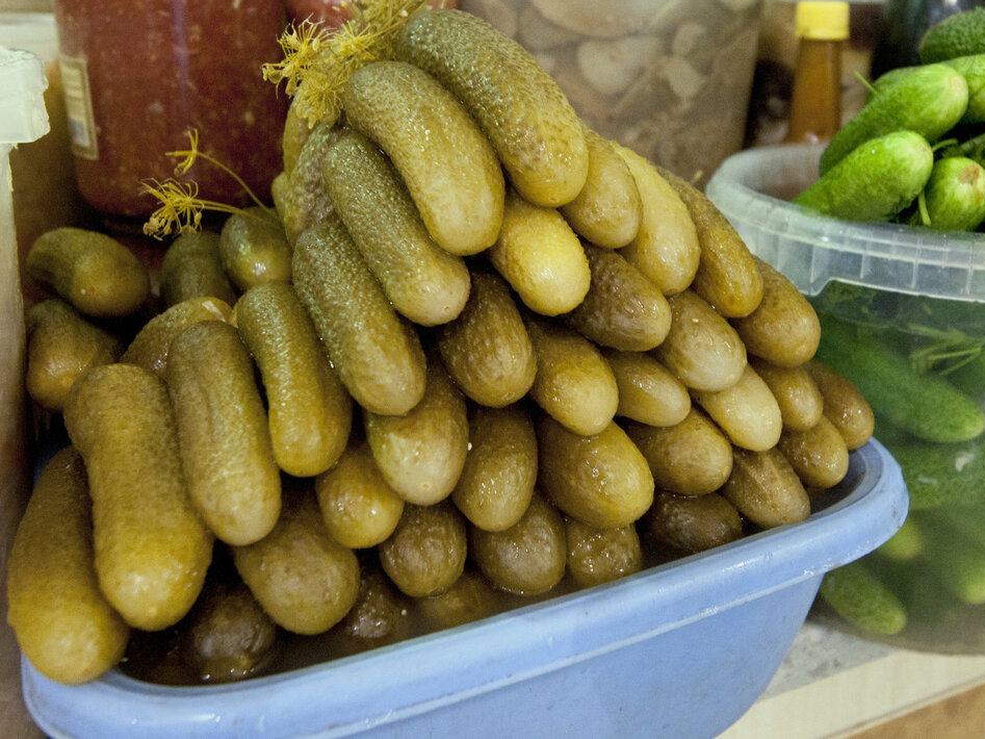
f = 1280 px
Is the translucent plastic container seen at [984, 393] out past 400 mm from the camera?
yes
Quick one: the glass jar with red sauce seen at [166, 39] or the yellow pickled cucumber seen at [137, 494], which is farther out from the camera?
the glass jar with red sauce
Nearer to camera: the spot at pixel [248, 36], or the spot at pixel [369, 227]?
the spot at pixel [369, 227]
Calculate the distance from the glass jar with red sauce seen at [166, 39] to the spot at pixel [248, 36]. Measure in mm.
44 mm
